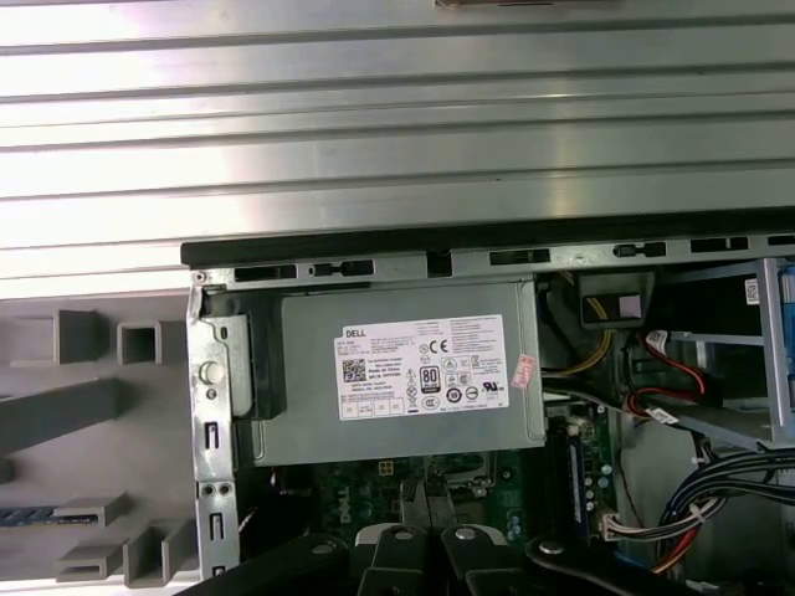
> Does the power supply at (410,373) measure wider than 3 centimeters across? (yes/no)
Yes.
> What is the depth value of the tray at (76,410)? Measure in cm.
Maybe 32.2 centimeters.
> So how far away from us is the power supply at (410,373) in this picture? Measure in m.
0.224 meters.
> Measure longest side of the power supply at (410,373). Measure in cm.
Somewhere around 11.3 centimeters.
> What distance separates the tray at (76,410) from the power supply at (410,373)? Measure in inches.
Just about 9.6 inches.
